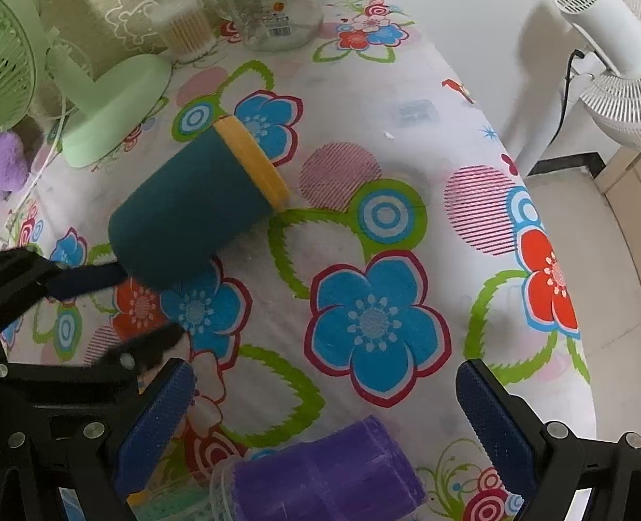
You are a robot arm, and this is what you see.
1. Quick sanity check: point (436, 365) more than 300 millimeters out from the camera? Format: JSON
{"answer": false}
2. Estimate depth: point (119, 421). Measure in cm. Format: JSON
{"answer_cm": 6.8}
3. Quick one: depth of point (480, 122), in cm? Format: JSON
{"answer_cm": 20.3}
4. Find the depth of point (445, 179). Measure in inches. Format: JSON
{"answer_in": 7.6}
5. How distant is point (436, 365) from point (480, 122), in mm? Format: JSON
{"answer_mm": 178}
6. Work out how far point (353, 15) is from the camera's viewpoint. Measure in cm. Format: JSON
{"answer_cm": 27.4}
